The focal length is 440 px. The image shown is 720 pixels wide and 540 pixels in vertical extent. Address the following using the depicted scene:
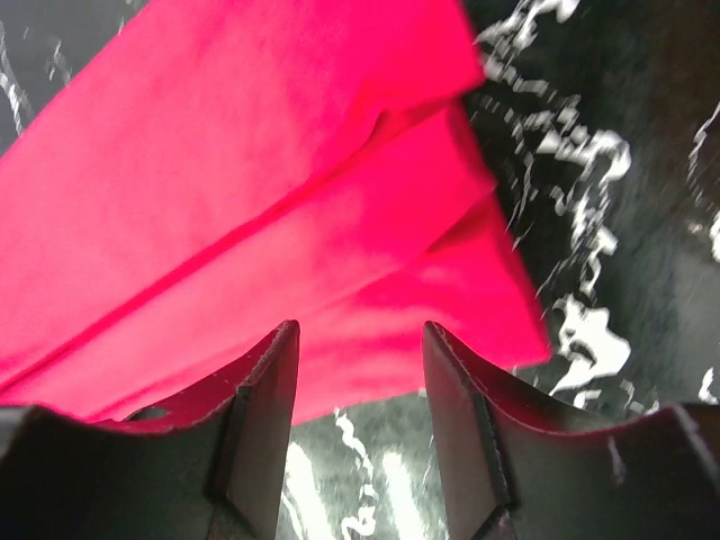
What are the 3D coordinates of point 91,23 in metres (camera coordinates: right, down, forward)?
(-0.118, -0.109, 0.189)

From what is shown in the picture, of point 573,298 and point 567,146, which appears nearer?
point 567,146

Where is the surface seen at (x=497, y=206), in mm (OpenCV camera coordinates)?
(51, -26, 170)

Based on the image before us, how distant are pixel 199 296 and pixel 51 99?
4.63 inches

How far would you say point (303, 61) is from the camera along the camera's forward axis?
0.166 m

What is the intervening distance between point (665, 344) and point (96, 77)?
0.269 m

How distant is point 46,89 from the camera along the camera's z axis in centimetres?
20.8

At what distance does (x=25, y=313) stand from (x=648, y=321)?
335 millimetres

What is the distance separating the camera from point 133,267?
230mm

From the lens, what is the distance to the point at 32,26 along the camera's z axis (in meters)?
0.198

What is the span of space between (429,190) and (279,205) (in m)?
0.065

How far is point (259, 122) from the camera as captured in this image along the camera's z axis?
181 millimetres

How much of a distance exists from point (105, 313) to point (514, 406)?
244 millimetres

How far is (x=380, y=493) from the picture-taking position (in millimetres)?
249

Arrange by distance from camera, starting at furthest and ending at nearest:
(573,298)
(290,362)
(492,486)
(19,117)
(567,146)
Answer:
1. (19,117)
2. (573,298)
3. (567,146)
4. (290,362)
5. (492,486)

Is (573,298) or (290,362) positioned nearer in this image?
(290,362)

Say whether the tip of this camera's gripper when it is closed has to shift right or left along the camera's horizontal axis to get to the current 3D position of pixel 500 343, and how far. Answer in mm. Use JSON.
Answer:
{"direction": "right", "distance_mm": 56}

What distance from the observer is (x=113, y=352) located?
246mm

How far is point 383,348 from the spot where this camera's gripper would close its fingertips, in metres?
0.048

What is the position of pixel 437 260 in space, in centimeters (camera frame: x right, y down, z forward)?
(2.8, -0.6, 17.3)

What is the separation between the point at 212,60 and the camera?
177 millimetres

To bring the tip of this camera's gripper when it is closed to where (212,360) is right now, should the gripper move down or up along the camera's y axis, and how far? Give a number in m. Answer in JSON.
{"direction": "down", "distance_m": 0.026}

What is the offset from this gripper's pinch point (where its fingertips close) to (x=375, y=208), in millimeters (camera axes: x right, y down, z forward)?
(6, -45, 24)

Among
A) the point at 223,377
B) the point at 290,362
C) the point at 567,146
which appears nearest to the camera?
the point at 223,377

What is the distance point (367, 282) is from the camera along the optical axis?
186 mm

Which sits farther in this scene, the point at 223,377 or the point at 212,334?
the point at 212,334

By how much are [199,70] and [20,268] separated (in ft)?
0.562
